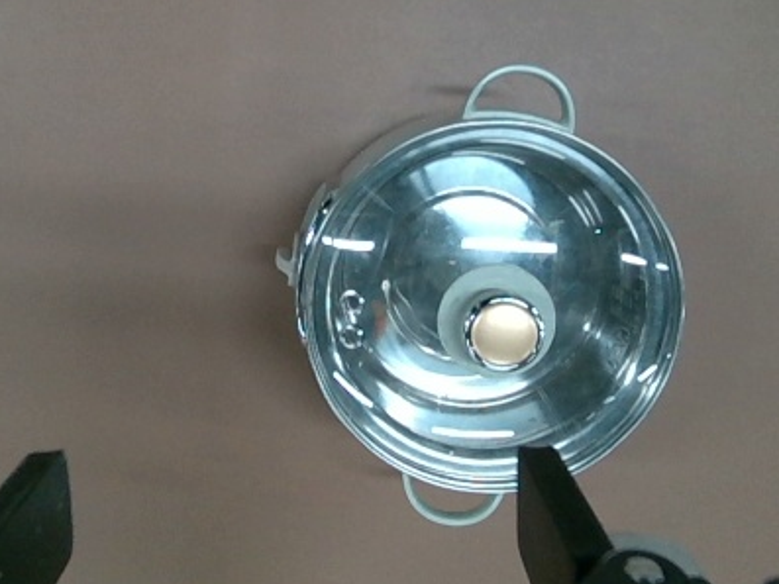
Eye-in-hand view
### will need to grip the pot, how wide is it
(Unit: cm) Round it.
24

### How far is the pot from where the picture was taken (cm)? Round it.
45

